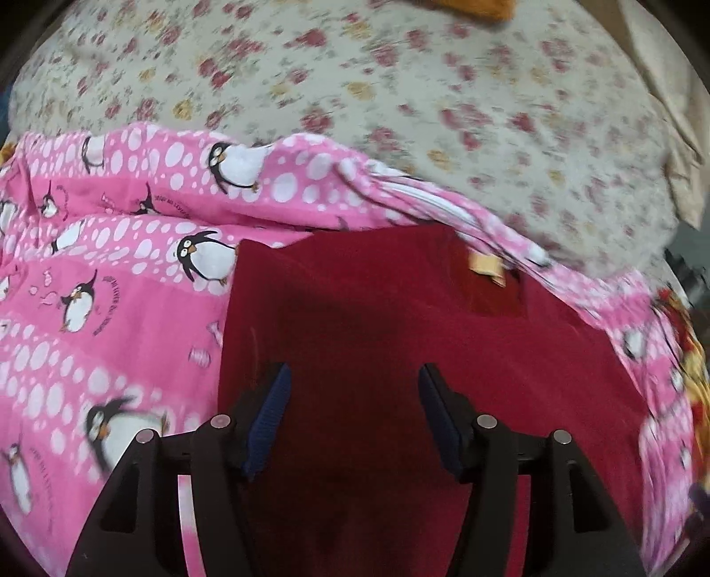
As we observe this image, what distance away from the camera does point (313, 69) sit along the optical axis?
0.189m

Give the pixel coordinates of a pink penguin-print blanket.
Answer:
(111, 310)

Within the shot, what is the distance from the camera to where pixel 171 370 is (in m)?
0.120

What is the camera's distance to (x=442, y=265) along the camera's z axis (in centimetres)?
21.1

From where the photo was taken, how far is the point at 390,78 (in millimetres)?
203

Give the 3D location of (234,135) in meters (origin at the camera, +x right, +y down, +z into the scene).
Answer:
(-0.107, -0.143, 0.193)

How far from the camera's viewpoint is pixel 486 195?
233 mm

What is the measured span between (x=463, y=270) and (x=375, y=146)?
131mm

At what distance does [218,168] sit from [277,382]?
6.60 inches

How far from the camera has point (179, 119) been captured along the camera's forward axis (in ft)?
0.590

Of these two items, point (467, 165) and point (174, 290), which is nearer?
point (174, 290)

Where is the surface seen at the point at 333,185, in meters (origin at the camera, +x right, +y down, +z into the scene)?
(-0.017, -0.089, 0.204)

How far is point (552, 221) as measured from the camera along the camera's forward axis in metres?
0.254

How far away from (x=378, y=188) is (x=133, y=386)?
22.1 centimetres

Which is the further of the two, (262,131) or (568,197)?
(568,197)

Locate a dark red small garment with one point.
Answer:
[399,337]

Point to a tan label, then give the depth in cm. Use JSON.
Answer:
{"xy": [486, 268], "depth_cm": 22.4}

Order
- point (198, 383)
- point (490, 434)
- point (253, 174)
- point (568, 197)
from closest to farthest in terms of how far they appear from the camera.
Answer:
point (490, 434) < point (198, 383) < point (253, 174) < point (568, 197)

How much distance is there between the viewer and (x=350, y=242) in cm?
20.8

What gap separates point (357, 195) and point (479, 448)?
0.200 m
